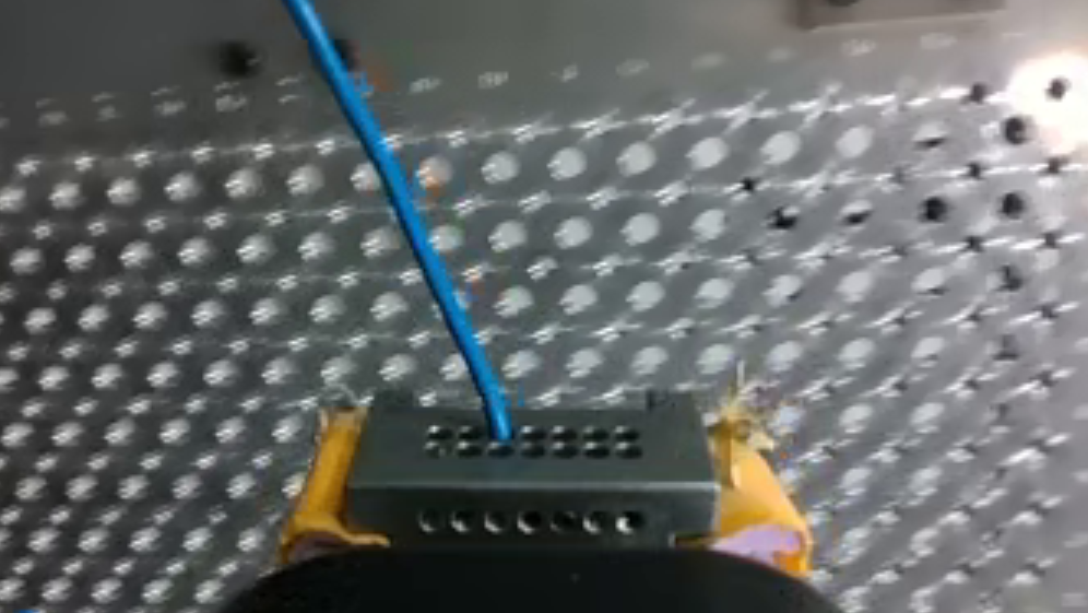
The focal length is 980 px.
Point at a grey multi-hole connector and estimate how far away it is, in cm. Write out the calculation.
Location: (601, 473)
Endpoints: (352, 470), (712, 470)
Size in the image = 712 - 352 = 360 px
True size ≈ 4.5 cm
Distance from the camera = focal length · true size / size in the image = 980 · 4.5 / 360 = 12.2 cm
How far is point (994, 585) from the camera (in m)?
0.304
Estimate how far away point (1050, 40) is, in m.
0.257
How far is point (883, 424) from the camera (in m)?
0.294
